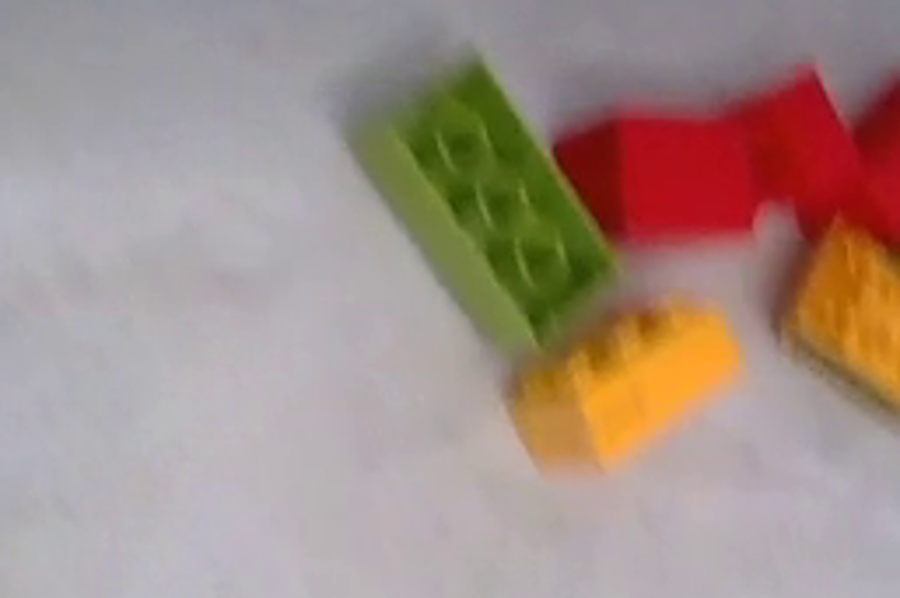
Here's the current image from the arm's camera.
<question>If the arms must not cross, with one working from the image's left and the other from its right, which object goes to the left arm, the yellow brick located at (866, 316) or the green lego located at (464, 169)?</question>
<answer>The green lego</answer>
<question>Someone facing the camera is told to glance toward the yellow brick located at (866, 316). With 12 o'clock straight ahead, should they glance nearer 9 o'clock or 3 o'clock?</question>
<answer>9 o'clock</answer>
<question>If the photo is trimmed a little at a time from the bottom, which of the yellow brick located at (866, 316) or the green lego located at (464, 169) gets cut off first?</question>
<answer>The yellow brick</answer>
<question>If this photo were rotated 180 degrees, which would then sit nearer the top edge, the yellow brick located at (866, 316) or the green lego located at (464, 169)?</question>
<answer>The yellow brick</answer>
